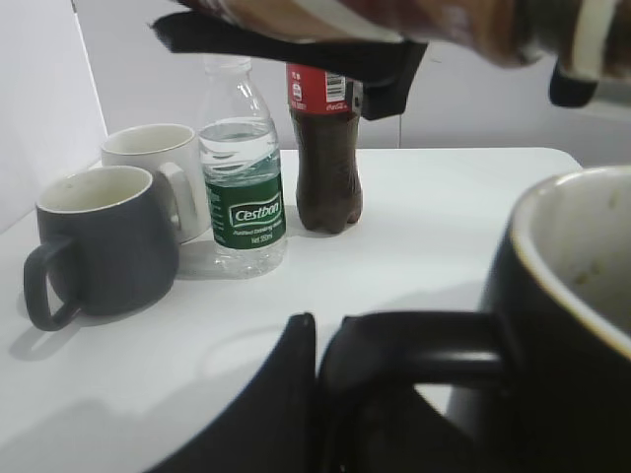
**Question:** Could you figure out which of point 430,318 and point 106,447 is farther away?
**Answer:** Point 106,447

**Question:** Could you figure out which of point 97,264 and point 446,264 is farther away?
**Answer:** Point 446,264

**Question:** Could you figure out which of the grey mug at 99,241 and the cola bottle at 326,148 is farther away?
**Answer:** The cola bottle

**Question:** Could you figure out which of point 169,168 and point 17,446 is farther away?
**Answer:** Point 169,168

